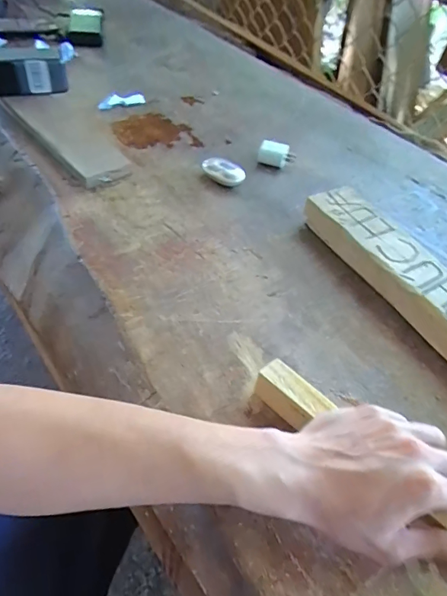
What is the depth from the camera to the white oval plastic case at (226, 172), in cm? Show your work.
Edge pixels: (202, 161), (242, 182)
True size parallel to the image plane ≈ 6.5 cm
Apparent size = √((242 - 202)² + (182 - 161)²) = 45 px
Focal length ≈ 420 px
Depth = focal length × true size / apparent size = 420 × 6.5 / 45 = 60.7 cm
